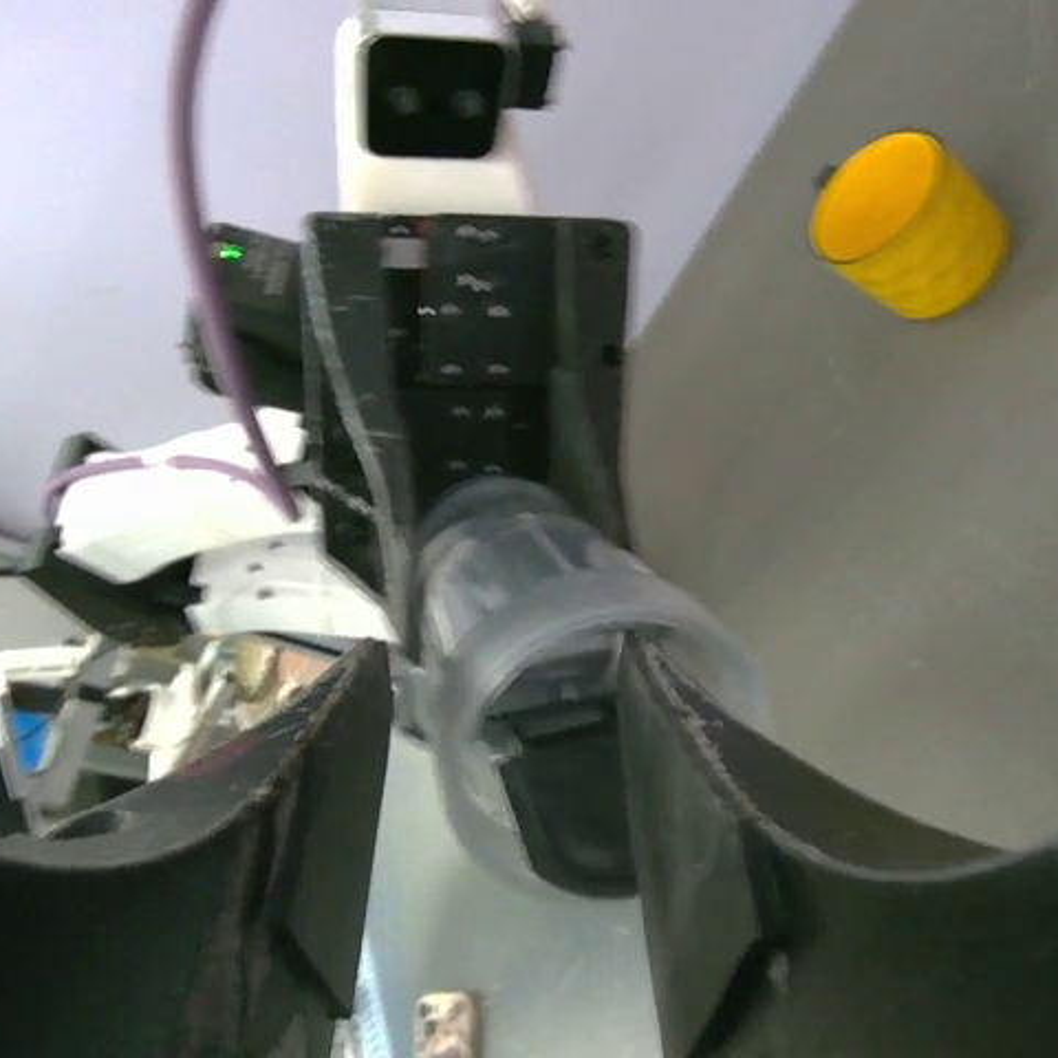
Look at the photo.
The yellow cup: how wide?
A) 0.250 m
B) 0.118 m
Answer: B
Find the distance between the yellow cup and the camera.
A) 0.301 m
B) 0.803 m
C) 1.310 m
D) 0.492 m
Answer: D
